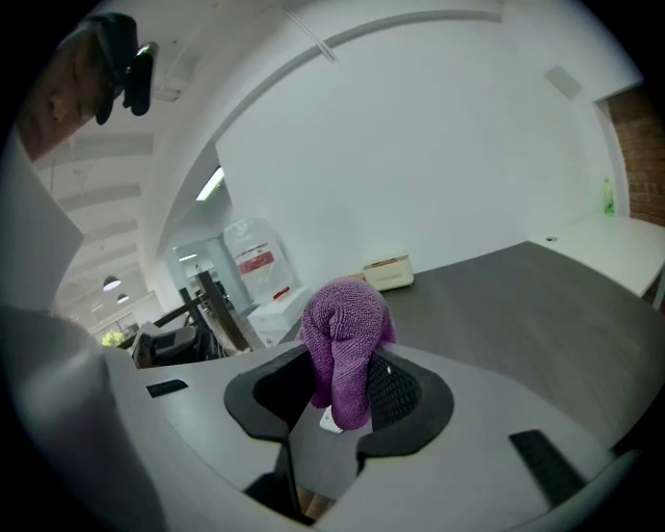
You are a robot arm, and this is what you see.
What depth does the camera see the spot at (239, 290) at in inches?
142
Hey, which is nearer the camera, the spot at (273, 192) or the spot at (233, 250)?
spot at (233, 250)
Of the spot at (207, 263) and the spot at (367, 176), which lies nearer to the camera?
spot at (367, 176)
